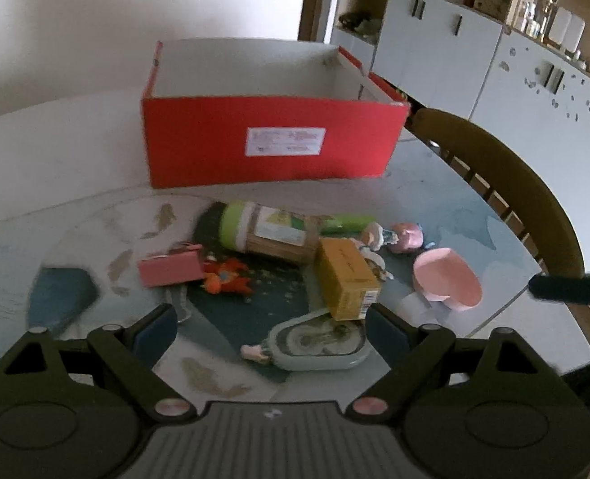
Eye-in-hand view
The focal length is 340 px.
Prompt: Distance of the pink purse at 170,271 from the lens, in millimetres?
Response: 238 millimetres

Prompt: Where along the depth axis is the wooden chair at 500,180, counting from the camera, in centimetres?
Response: 50.1 centimetres

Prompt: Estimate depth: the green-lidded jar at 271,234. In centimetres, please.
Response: 25.7 centimetres

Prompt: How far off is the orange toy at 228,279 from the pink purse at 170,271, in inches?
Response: 1.8 inches

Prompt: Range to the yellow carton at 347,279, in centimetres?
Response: 22.5 centimetres

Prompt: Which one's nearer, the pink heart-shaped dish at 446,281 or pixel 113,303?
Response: pixel 113,303

